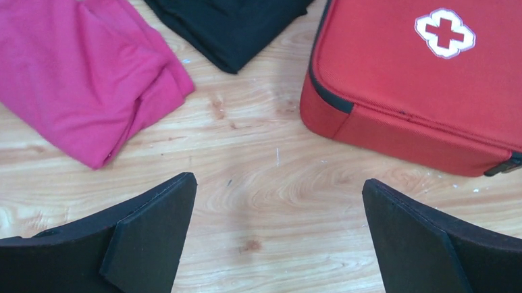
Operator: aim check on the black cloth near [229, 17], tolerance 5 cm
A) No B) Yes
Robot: A
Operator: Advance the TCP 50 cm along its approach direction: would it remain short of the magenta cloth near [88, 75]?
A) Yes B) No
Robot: B
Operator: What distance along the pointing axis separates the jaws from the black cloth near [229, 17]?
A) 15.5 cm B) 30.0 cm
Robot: B
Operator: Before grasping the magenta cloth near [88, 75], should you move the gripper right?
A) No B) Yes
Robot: A
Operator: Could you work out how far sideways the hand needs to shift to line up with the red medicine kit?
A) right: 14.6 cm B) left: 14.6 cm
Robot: A
